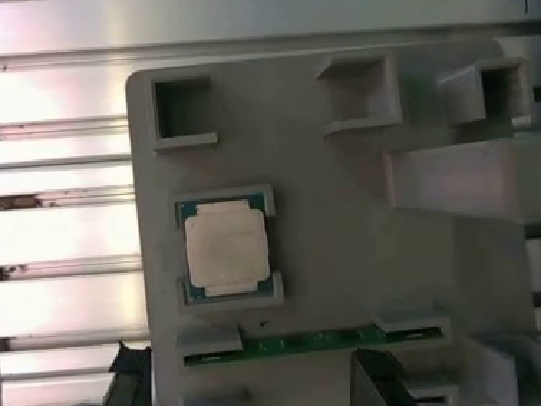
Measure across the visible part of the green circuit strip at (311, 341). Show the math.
Real span: about 13.0 cm
Opposite edges: (194, 354), (438, 328)
Apparent span = sqrt((438 - 194)^2 + (354 - 328)^2) = 245 px
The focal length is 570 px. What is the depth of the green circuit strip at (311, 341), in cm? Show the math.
Distance from the camera = focal length * real span / apparent span = 570 * 13.0 / 245 = 30.2 cm
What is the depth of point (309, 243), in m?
0.32
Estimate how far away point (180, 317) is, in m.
0.31
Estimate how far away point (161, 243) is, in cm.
31.5
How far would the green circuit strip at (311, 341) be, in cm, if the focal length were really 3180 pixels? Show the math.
Distance from the camera = focal length * real span / apparent span = 3180 * 13.0 / 245 = 168.7 cm
